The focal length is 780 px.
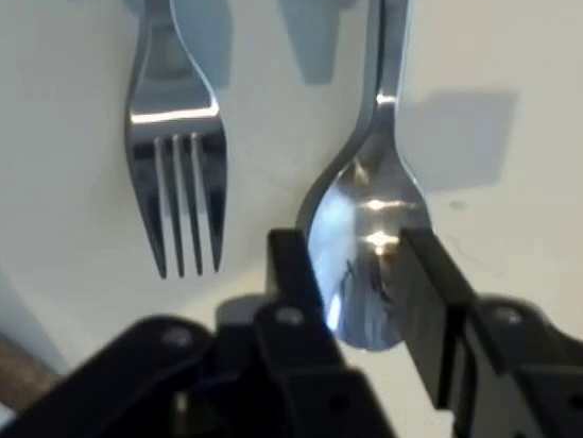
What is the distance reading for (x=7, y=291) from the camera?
0.759ft

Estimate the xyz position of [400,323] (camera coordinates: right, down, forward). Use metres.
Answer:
(0.023, 0.022, 0.171)

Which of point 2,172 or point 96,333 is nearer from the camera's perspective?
point 2,172

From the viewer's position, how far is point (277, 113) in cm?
21.7

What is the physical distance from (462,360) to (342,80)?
0.102 metres

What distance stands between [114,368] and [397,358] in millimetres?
176

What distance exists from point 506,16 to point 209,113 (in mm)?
83

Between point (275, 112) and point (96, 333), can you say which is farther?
point (96, 333)

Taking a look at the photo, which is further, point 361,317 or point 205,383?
point 361,317

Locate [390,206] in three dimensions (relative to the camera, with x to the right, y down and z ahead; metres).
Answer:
(0.028, -0.004, 0.227)

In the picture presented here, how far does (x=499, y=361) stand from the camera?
4.64 inches

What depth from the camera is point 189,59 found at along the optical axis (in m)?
0.200

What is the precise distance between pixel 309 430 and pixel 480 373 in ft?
0.127

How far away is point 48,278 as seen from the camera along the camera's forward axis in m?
0.231

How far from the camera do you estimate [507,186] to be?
24.2 cm

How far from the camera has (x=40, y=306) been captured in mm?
236

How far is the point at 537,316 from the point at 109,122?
125 millimetres

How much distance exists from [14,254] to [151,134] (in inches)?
2.31

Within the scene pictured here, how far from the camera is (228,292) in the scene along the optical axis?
246 mm

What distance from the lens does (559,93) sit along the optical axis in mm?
228

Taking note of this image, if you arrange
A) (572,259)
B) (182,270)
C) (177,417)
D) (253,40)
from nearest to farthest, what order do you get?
(177,417) → (253,40) → (182,270) → (572,259)

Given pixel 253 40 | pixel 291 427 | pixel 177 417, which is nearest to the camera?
pixel 291 427

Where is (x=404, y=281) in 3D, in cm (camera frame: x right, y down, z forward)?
(2.3, 1.3, 16.7)
